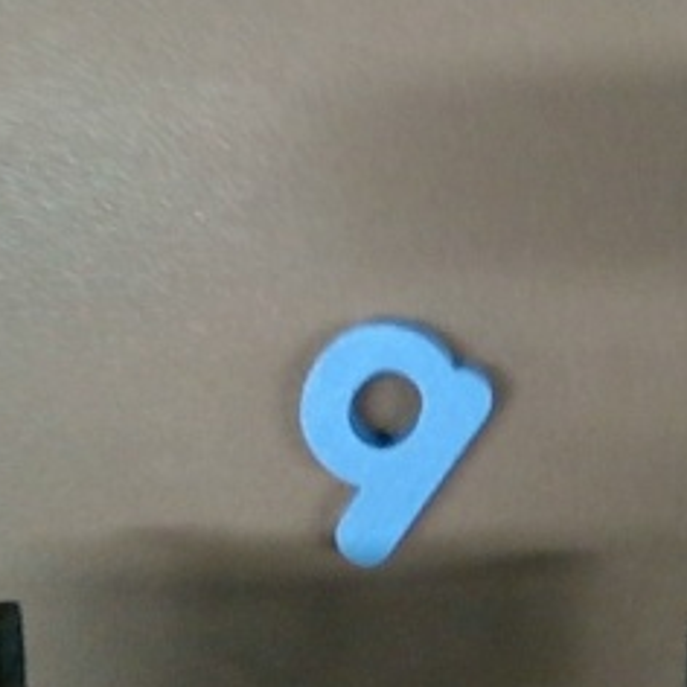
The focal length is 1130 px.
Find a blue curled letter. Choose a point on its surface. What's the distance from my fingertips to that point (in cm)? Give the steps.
Where the fingertips would meet: pixel (357, 666), depth ≈ 16.4 cm
Blue curled letter: pixel (397, 473), depth ≈ 16.6 cm
Forward = object depth − fingertip depth = 16.6 − 16.4 = 0.2 cm
Right of the fingertips ≈ 0.6 cm
Down from the fingertips ≈ -2.8 cm
Distance = √(forward² + right² + down²) = √(0.2² + 0.6² + (-2.8)²) = 2.9 cm
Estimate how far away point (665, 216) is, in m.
0.169
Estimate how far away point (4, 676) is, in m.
0.144
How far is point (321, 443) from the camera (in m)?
0.167
